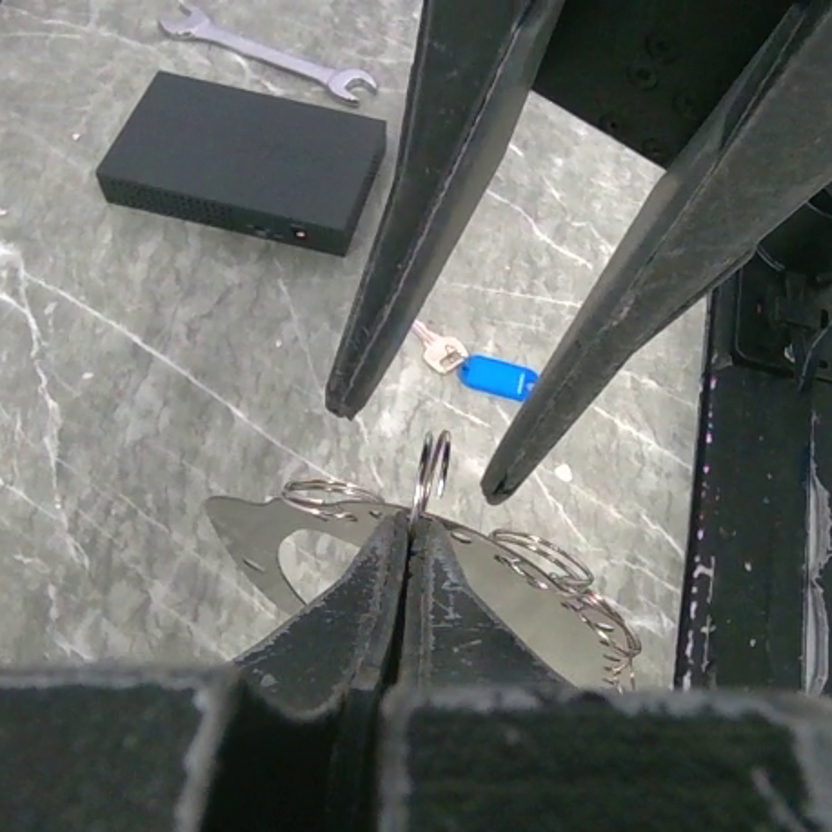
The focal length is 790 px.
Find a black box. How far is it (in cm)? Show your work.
Location: (244, 162)
Opposite edges: (120, 132), (370, 190)
Apparent span = √((370 − 120)² + (190 − 132)²) = 257 px
Actual span ≈ 16.3 cm
Distance from the camera = focal length × actual span / apparent span = 790 × 16.3 / 257 = 50.1 cm
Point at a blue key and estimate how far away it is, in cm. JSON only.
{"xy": [496, 376], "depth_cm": 46.1}
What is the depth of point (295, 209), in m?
0.477
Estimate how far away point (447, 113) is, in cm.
10.8
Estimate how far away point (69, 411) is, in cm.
43.0
